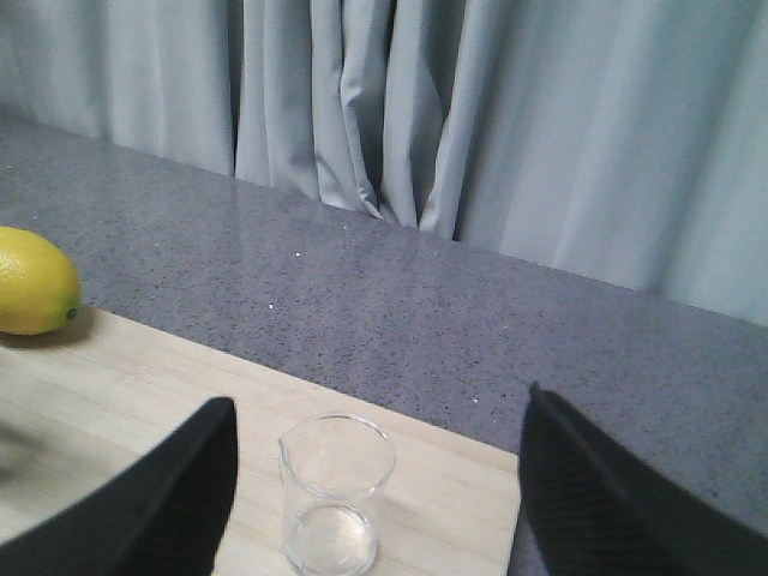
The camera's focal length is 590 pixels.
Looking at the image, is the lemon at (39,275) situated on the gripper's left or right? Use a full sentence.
Relative to the gripper, the lemon at (39,275) is on the left.
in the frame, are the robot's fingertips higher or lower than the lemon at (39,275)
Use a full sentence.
In the frame, the robot's fingertips appear lower than the lemon at (39,275).
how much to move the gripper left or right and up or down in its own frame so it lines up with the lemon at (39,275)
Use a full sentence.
To center the lemon at (39,275) on the tool axis, the gripper moves 0.211 metres left and 0.057 metres down.
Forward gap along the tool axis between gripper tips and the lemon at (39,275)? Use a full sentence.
The forward distance from the fingertips along the tool axis to the lemon at (39,275) is 0.245 metres.
